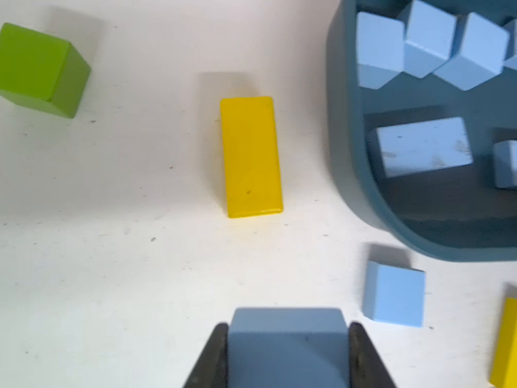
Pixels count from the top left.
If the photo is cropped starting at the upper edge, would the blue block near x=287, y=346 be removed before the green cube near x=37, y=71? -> No.
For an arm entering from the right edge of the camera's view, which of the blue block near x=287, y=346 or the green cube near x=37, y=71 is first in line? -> The blue block.
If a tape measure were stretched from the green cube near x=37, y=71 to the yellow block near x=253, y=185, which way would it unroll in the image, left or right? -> Right.
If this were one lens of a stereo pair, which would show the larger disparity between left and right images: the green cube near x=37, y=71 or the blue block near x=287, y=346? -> The blue block.
